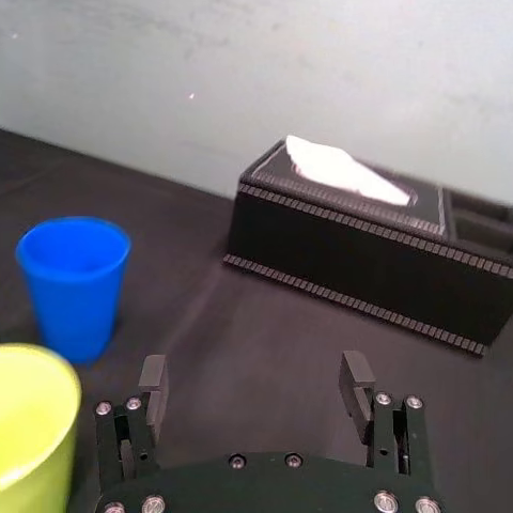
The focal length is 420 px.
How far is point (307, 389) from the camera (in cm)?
29.8
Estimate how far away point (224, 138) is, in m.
0.768
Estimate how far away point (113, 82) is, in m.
0.798
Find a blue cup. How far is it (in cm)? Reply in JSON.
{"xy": [72, 259], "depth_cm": 29.1}
